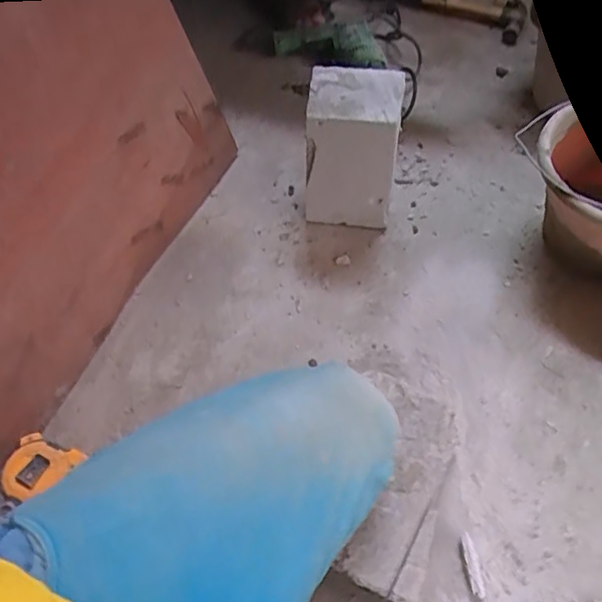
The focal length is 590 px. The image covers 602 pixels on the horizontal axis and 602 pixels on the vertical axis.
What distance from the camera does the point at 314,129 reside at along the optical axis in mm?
765

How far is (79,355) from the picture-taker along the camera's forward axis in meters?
0.75

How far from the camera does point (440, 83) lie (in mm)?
1131

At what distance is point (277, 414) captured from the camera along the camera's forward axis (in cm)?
45.2

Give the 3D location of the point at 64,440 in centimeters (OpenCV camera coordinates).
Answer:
(-28.7, 17.0, 71.6)

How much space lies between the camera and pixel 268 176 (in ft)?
3.14

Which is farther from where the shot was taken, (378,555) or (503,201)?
(503,201)

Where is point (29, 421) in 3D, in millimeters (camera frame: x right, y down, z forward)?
(-317, 141, 690)

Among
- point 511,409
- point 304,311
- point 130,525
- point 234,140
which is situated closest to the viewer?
point 130,525

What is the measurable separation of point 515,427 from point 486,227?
31.3 cm

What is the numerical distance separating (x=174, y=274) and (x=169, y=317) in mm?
67

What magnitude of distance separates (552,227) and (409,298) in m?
0.25

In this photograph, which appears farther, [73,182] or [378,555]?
[73,182]

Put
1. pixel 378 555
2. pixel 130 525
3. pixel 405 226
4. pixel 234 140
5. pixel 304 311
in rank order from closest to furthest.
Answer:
pixel 130 525
pixel 378 555
pixel 304 311
pixel 405 226
pixel 234 140

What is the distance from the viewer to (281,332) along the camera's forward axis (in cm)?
78.6

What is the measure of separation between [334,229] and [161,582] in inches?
23.52

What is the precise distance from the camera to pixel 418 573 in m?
0.54

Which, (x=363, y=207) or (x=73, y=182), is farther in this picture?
(x=363, y=207)

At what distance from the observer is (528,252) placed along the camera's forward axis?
852mm

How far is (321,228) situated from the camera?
2.915 feet

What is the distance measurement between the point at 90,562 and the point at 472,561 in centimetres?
41.5

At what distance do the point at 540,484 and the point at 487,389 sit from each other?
0.12 metres

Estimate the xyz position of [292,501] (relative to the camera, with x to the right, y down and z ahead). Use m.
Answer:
(-0.006, 0.145, 0.428)
